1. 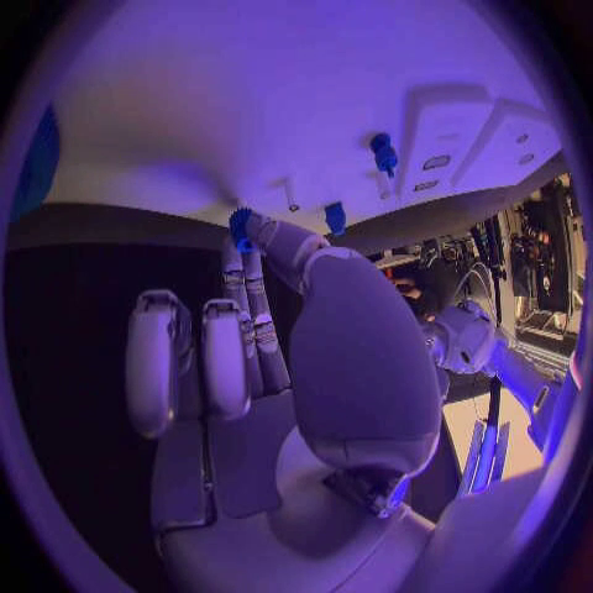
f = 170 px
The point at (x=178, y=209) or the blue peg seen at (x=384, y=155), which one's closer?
The blue peg seen at (x=384, y=155), it seems.
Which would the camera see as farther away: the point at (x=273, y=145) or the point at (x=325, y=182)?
The point at (x=325, y=182) sits farther back.
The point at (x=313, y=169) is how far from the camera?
It's roughly 10.3 cm from the lens.
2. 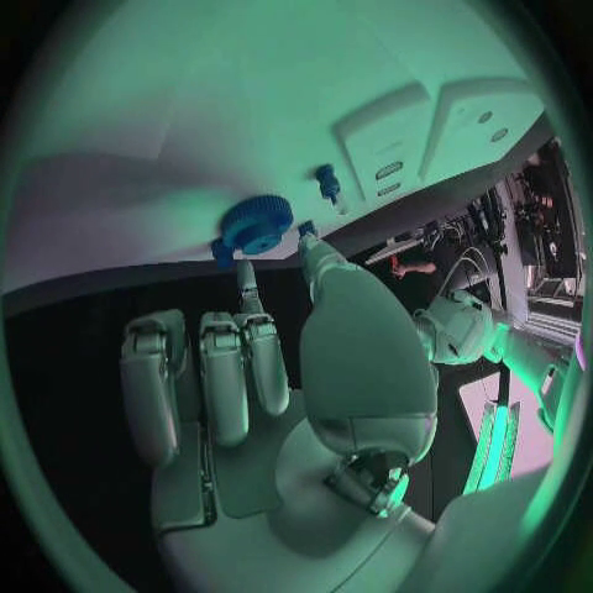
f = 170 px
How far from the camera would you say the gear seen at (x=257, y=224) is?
11.7 cm from the camera.
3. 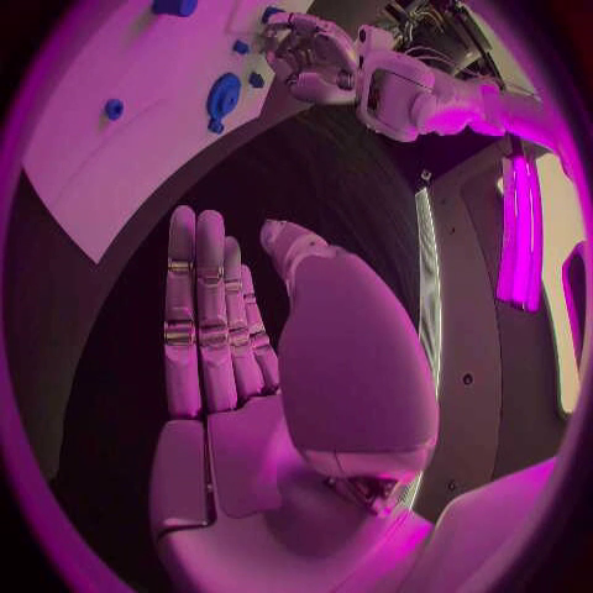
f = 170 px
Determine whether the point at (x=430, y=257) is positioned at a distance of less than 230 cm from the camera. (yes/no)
yes
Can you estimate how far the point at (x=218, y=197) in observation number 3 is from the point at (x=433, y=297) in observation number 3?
I'd say 186.7 cm.
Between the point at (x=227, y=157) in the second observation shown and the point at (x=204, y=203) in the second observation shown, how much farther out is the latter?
By about 2.3 cm.
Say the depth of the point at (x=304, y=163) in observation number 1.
Estimated at 9.6 cm.
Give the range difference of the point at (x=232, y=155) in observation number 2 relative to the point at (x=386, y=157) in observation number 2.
About -2.1 cm.
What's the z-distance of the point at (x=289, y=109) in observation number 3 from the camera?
The camera is 42.1 cm from the point at (x=289, y=109) in observation number 3.
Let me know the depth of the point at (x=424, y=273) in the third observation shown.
About 146.3 cm from the camera.
